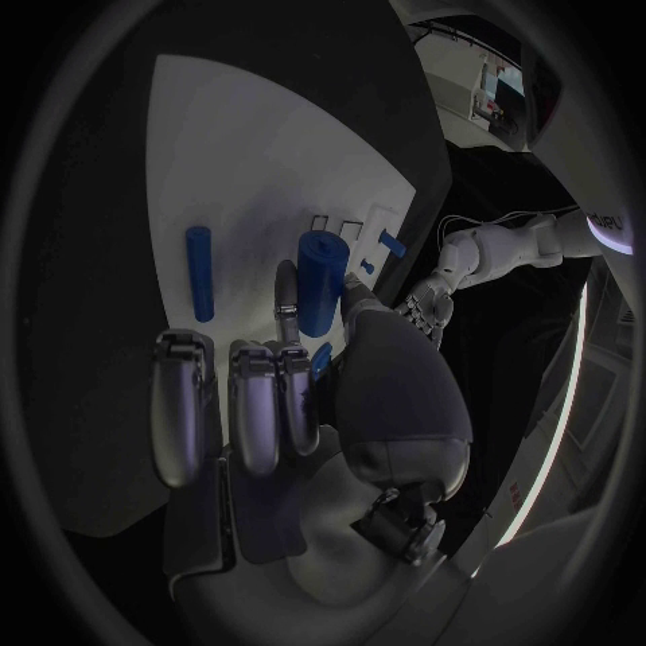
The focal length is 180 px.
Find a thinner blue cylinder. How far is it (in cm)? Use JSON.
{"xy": [198, 238], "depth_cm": 7.9}
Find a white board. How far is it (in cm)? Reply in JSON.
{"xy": [236, 154], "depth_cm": 8.0}
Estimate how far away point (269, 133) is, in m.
0.086
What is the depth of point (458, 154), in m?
0.819
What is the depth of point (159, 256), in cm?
7.7
